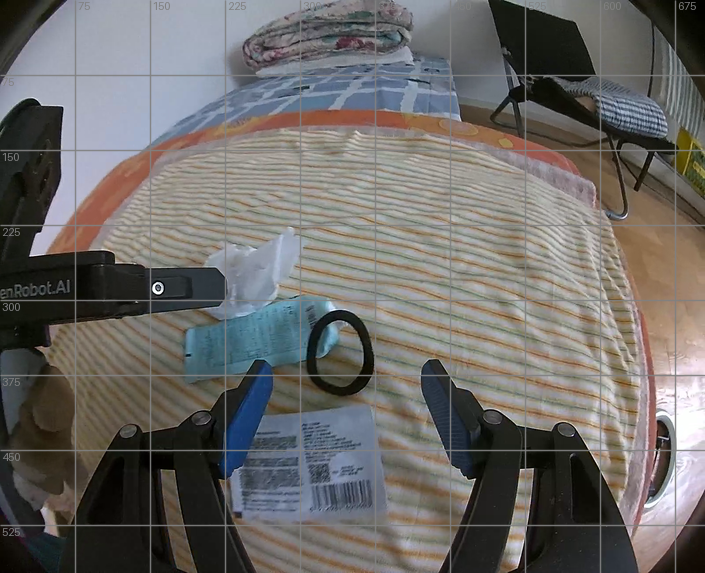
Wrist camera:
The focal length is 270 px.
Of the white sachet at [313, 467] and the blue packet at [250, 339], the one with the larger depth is the blue packet.
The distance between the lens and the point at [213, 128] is 44.7 cm.
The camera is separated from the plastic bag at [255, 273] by 11.5 cm.
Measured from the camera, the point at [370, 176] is 22.5 cm away.
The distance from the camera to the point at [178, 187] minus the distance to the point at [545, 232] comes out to 9.7 cm.
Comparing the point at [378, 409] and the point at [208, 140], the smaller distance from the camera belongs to the point at [378, 409].
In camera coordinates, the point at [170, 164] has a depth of 32.2 cm.
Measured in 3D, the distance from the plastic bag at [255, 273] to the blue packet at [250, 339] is 4.6 cm.
